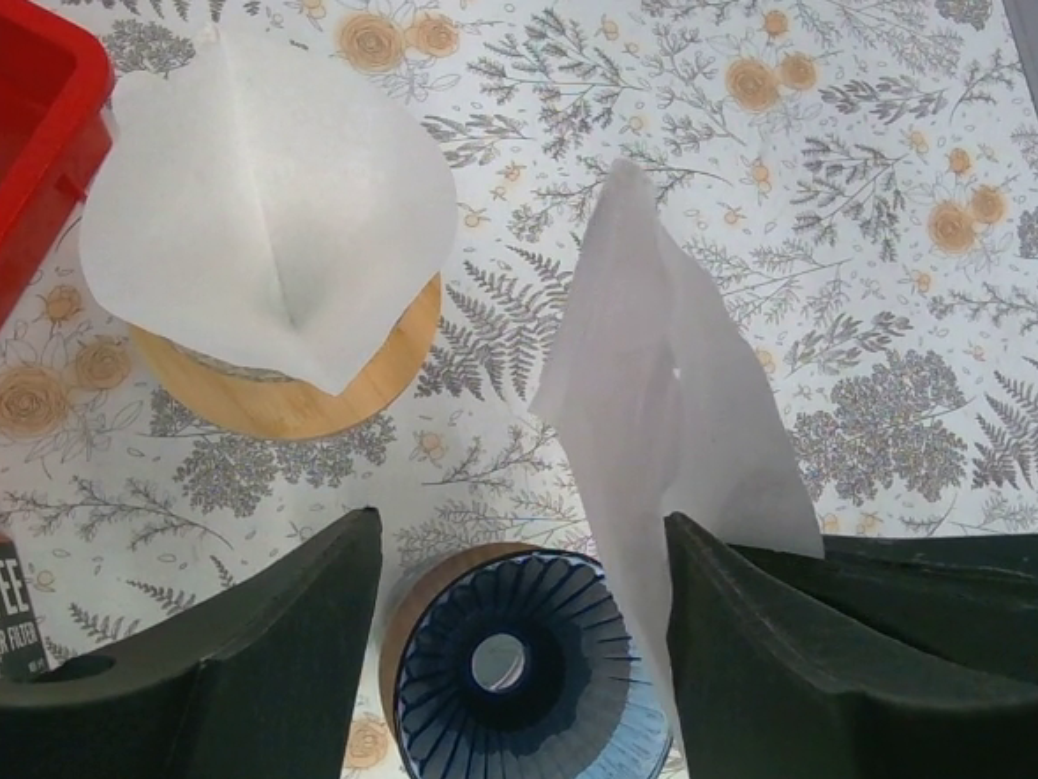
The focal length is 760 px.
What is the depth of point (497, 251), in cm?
46.8
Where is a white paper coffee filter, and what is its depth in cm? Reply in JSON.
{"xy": [270, 219], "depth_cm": 27.3}
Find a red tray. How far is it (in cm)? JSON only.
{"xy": [20, 48], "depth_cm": 36.2}
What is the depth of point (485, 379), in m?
0.46
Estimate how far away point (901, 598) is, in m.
0.11
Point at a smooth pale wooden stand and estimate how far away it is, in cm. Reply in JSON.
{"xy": [265, 409], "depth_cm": 28.4}
